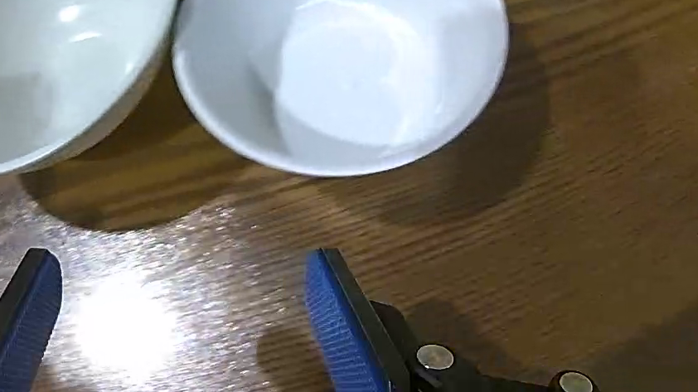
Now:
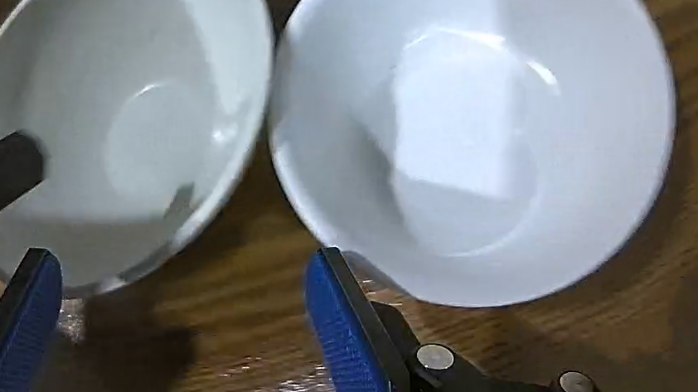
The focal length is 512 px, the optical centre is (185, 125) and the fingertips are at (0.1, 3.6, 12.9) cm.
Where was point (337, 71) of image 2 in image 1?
[236, 23]
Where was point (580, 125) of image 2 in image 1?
[438, 73]
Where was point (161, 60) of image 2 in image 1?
[91, 15]
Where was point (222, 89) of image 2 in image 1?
[138, 40]
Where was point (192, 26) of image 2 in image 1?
out of view
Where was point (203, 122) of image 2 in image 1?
[122, 66]
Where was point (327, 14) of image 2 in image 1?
out of view
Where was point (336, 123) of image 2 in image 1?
[234, 66]
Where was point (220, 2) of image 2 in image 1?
out of view
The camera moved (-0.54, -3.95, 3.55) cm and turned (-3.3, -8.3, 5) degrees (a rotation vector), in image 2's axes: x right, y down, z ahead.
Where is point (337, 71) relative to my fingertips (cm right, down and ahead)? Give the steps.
Same point in image 1: (236, 23)
Lens distortion: small
With the camera's turn undone = (236, 23) rotated by (3.3, 8.3, -5) degrees = (303, -19)
Shift in y = -19 - 71 = -90 px
Pixels from centre = -19 - 125 = -144 px
Depth = (focal length * move down - pixels from centre * move ahead) / shift = (512 * (-3.95) - (-144) * 3.55) / (-90) = (-2022.4 - (-511.2)) / (-90) = -1511.2 / (-90) = 16.8 cm
Right of the camera: about 5.2 cm
Down from the camera: about -1.8 cm
Offset = (right, down, depth) - fingertips = (5.2, -1.8, 16.8) - (0.1, 3.6, 12.9) = (5.1, -5.4, 3.9) cm
Between the fingers? no
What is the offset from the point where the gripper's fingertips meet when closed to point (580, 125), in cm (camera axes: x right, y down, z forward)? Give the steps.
Same point in image 1: (438, 73)
Lens distortion: too large to triangulate
Depth by eye: about 12.7 cm
Right of the camera: about 12.5 cm
Down from the camera: about 0.0 cm
Offset = (right, down, depth) - fingertips = (12.5, 0.0, 12.7) - (0.1, 3.6, 12.9) = (12.4, -3.6, -0.2) cm
Between the fingers? no
